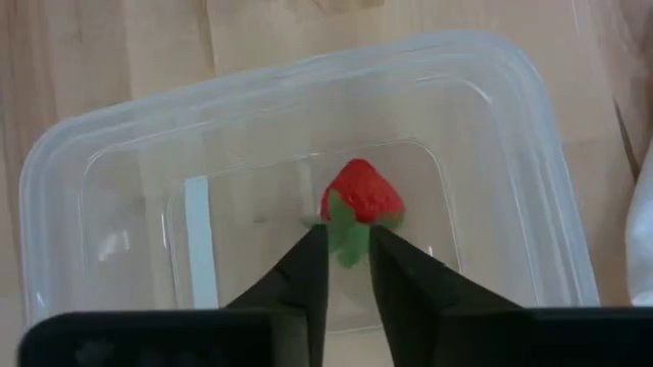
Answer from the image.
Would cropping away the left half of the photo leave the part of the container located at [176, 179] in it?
no
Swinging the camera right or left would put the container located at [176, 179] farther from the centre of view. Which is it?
right
